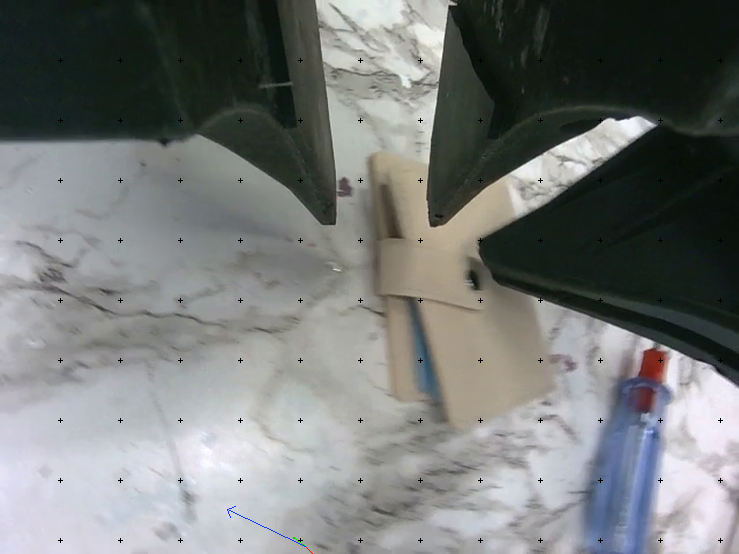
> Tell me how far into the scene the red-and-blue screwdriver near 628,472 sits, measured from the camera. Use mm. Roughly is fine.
216
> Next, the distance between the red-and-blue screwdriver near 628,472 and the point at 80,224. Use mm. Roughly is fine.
251
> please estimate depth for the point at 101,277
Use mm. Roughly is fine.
126
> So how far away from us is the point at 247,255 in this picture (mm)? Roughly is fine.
152
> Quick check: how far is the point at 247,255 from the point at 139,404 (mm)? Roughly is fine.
56
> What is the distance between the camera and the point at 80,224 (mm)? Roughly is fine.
126
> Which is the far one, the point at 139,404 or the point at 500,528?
point at 500,528
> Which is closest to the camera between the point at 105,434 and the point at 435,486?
point at 105,434
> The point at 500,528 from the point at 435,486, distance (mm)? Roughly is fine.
39
